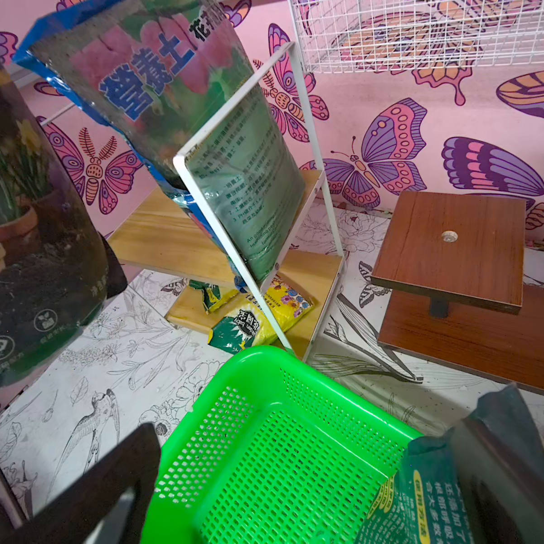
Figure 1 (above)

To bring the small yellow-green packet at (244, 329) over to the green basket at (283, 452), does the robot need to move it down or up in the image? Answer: down
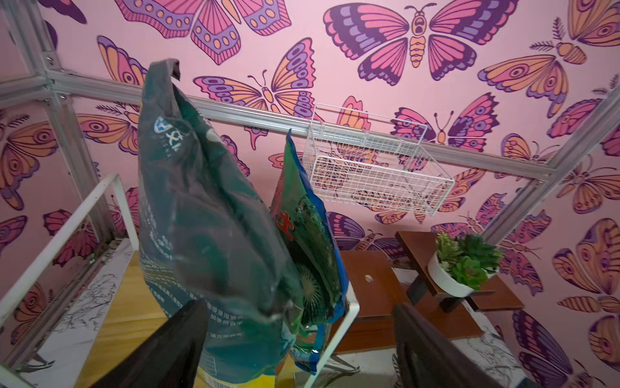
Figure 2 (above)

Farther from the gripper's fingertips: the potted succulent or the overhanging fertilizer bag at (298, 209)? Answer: the potted succulent
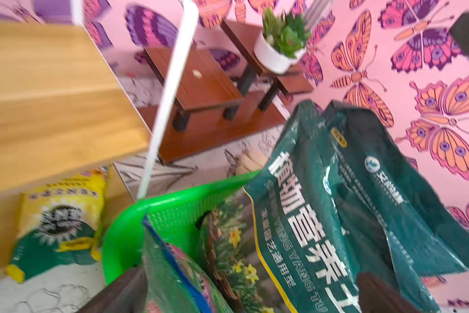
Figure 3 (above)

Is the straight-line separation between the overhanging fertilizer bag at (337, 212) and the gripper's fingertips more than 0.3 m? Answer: no
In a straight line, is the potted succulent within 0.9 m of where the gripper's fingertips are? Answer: yes
